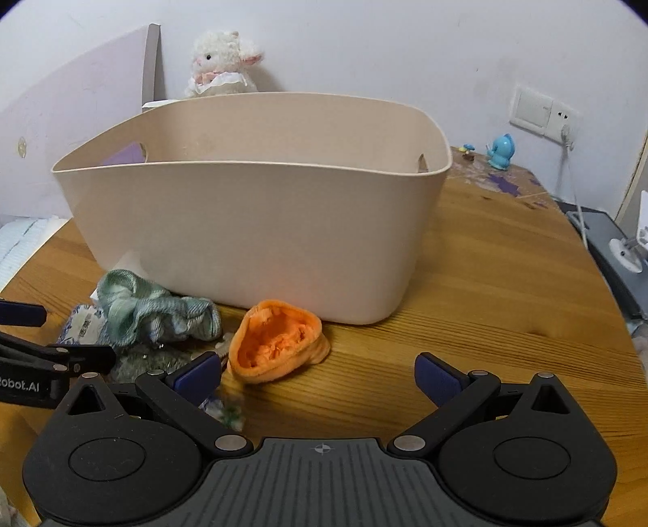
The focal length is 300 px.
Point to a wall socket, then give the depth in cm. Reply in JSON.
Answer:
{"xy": [539, 112], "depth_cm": 45.6}

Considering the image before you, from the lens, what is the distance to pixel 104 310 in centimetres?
16.0

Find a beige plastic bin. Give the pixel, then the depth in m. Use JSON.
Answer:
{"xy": [250, 227], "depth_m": 0.151}

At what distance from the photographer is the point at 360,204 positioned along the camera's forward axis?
13.3cm

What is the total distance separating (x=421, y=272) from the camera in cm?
25.9

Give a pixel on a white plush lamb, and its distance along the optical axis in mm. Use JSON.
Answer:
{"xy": [222, 67], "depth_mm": 463}

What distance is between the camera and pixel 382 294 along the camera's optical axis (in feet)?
0.59

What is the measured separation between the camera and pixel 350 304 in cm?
18.5

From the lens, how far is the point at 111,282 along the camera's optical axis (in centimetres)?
17.4

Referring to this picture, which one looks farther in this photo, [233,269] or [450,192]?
[450,192]

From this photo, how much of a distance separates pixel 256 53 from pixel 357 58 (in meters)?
0.20

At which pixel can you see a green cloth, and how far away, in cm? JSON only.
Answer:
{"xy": [141, 310], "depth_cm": 14.0}

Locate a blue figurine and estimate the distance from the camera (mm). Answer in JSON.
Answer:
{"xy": [500, 152], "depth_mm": 477}

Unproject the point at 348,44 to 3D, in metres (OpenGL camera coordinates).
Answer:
(0.049, 0.437, -0.485)

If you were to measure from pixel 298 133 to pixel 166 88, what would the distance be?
559 millimetres

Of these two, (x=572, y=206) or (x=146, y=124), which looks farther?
(x=572, y=206)

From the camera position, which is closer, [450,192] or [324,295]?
[324,295]

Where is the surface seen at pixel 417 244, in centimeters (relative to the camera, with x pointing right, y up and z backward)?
(5.1, 1.1, -16.2)

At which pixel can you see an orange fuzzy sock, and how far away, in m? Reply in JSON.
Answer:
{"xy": [275, 345], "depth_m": 0.172}

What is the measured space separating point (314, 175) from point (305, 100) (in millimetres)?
214

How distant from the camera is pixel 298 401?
16.7 cm

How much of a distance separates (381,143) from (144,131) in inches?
10.45

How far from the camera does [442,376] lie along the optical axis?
10.5cm
